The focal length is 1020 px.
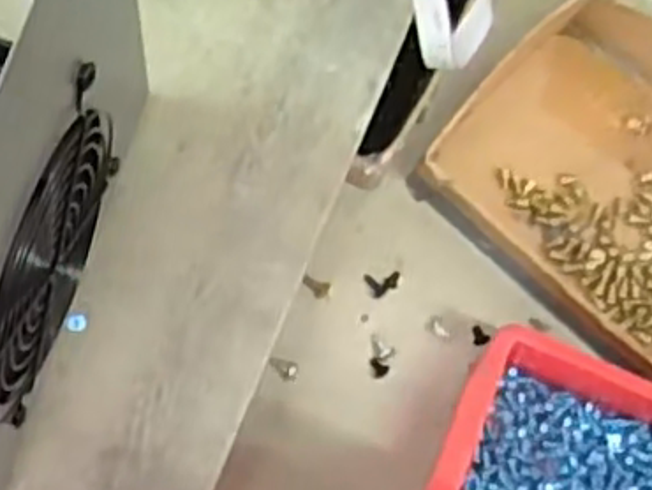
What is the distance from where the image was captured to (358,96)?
0.48 metres

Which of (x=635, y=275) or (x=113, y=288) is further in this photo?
(x=635, y=275)

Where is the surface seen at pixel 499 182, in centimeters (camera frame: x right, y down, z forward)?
(8.9, -3.3, 55.1)

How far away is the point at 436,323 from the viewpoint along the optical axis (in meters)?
0.54

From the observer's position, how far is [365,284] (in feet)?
1.77

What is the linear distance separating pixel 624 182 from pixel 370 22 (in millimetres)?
169

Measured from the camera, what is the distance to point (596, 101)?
56.5 cm

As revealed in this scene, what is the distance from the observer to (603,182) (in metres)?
0.56

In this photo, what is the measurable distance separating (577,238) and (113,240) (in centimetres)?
24.4

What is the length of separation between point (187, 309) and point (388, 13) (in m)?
0.17

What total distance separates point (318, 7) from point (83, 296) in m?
0.17

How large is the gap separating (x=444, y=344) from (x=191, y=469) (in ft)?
0.54

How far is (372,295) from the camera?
53.8 centimetres

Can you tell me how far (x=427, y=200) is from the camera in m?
0.55

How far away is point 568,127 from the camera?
56.1cm

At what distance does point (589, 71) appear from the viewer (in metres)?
0.57

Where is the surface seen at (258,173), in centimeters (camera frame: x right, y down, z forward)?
(-3.1, -3.2, 46.1)

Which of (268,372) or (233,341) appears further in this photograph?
(268,372)

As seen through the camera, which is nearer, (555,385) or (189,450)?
(189,450)

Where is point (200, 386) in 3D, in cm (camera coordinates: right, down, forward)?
(-5.4, 6.0, 43.6)

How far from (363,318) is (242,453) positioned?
0.304ft
